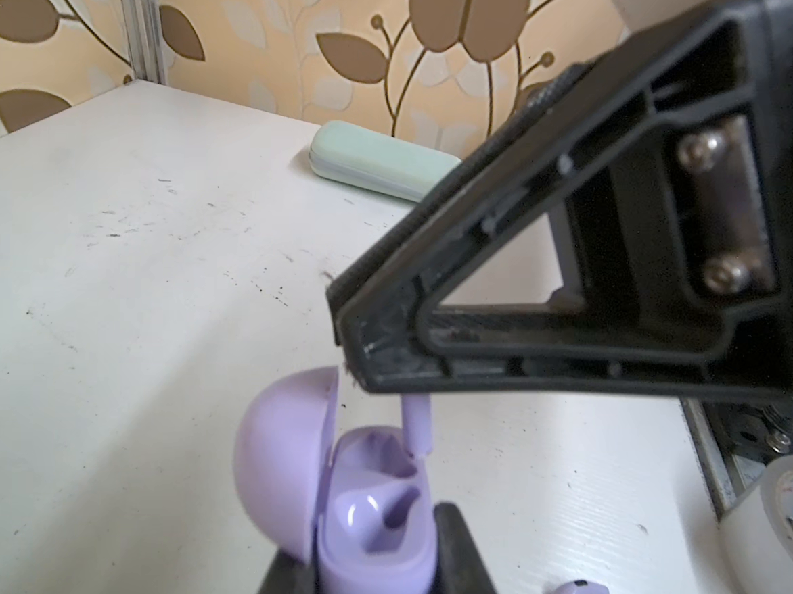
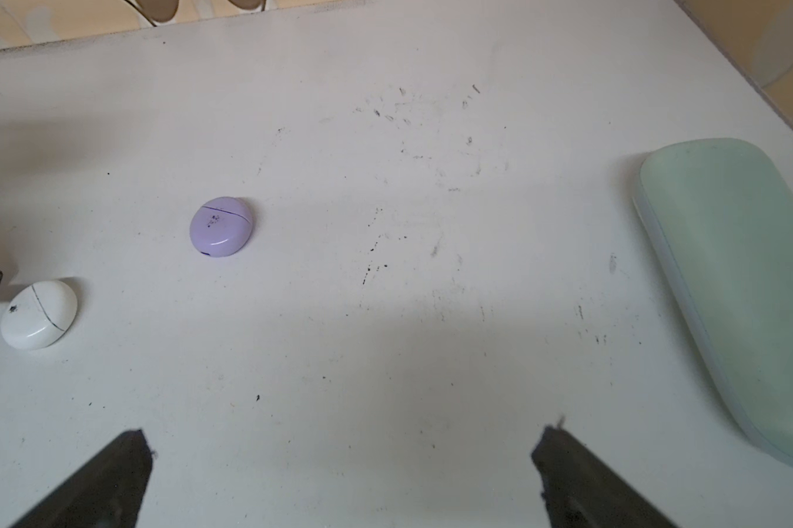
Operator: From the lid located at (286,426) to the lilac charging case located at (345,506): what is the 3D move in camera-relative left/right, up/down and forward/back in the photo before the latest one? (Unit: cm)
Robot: 1.2 centimeters to the right, then 1.1 centimeters down, then 0.6 centimeters back.
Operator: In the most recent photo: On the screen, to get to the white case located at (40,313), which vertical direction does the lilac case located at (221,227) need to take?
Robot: Down.
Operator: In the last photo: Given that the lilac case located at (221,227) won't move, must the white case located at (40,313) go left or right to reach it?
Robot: Right.
